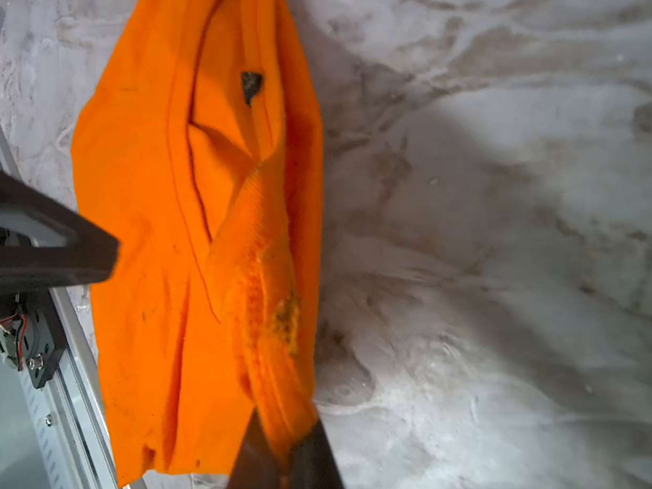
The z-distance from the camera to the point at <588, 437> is 0.121 m.
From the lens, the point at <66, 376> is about 0.304 m away.
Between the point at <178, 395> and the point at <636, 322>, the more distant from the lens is the point at <178, 395>.
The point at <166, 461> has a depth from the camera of 0.195 m.
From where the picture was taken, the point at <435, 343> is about 0.142 m away.
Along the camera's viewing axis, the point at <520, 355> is 0.129 m out.
